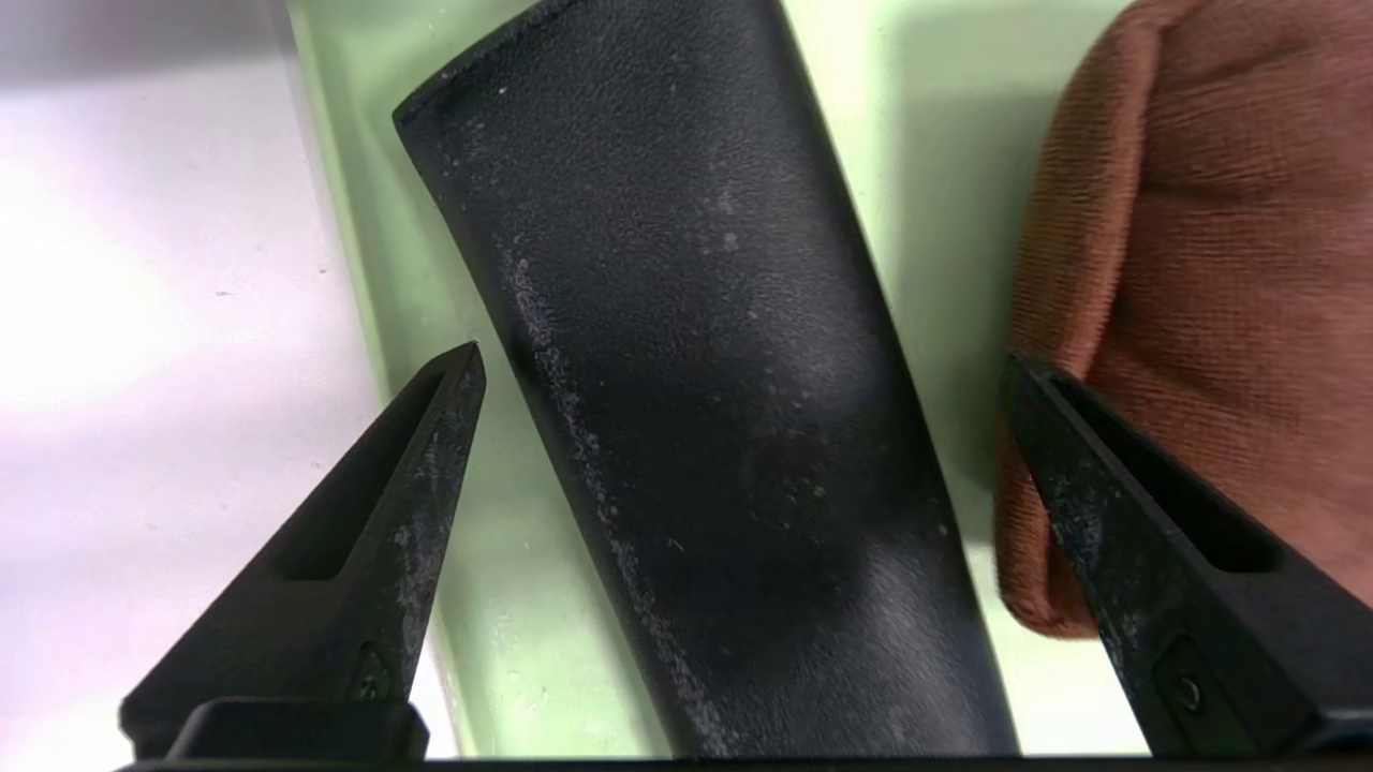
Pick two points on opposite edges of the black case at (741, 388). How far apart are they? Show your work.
Real size: about 6.9 cm
Endpoints: (550, 457), (895, 334)
Size in the image = sqrt((895 - 550)^2 + (457 - 334)^2) = 366 px
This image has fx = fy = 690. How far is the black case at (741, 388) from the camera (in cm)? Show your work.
Distance from the camera = focal length * real size / size in the image = 690 * 6.9 / 366 = 13.0 cm
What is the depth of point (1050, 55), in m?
0.160
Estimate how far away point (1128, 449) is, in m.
0.094
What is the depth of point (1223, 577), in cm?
7.3
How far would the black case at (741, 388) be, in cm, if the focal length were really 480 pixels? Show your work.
Distance from the camera = focal length * real size / size in the image = 480 * 6.9 / 366 = 9.0 cm
